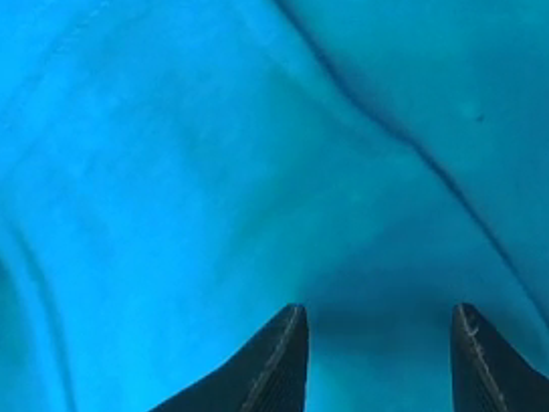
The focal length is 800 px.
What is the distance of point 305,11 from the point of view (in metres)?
0.14

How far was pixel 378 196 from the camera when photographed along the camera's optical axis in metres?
0.15

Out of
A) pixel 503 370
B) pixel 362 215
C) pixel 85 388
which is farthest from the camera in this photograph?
pixel 85 388

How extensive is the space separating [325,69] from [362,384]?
0.220ft

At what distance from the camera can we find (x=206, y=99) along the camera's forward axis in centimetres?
15.2

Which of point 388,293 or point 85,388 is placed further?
point 85,388

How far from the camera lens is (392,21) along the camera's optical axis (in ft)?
0.44

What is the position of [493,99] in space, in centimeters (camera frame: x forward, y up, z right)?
(13.2, 1.8, 3.7)

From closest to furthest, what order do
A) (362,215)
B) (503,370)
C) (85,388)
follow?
1. (503,370)
2. (362,215)
3. (85,388)

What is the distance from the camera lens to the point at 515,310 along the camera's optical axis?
0.15m

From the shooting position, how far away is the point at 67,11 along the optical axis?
15.5 centimetres

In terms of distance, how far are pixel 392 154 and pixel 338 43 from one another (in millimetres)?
22

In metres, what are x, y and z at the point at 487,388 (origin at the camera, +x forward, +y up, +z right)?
(0.098, -0.023, 0.027)

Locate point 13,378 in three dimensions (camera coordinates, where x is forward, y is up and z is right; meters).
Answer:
(0.196, -0.041, -0.061)

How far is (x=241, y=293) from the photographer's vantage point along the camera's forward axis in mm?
167

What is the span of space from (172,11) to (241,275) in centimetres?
5.4

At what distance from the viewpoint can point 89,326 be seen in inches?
7.37

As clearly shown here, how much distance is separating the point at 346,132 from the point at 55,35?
0.193 feet

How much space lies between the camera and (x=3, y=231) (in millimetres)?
184

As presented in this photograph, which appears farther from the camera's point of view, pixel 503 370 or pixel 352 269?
pixel 352 269

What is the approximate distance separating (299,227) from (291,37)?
37mm

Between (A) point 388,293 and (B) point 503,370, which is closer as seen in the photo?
(B) point 503,370

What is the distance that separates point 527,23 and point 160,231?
0.09 meters
